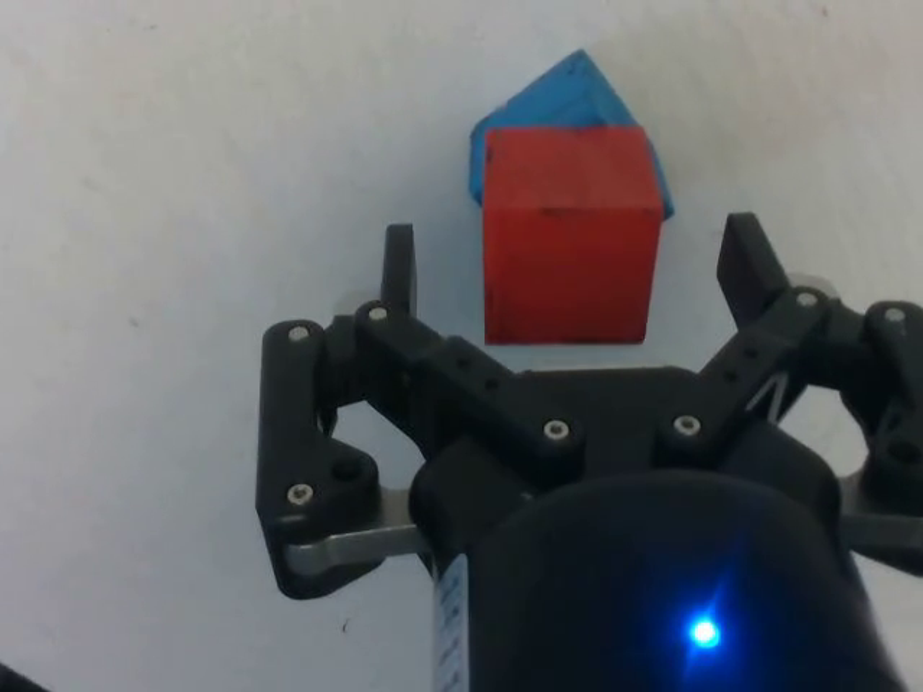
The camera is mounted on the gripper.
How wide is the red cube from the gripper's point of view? 0.047m.
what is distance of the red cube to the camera 0.240m.
